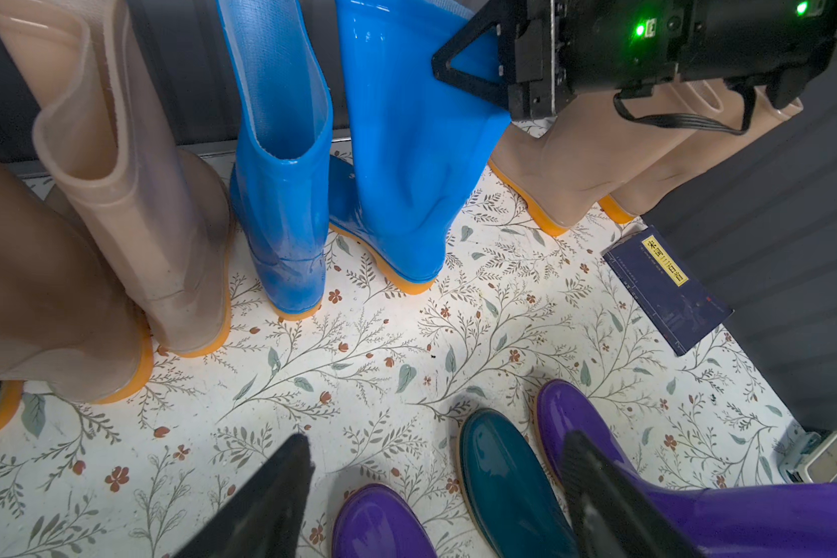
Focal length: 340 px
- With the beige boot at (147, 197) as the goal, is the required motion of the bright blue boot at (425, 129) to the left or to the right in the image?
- left
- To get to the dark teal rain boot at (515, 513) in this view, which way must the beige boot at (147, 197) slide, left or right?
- right
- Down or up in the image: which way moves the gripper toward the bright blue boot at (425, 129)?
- up
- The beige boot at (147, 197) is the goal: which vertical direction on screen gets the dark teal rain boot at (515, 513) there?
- up
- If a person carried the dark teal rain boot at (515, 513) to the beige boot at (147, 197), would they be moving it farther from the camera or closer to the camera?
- closer
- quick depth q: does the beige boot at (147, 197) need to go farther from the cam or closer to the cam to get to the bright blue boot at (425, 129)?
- farther
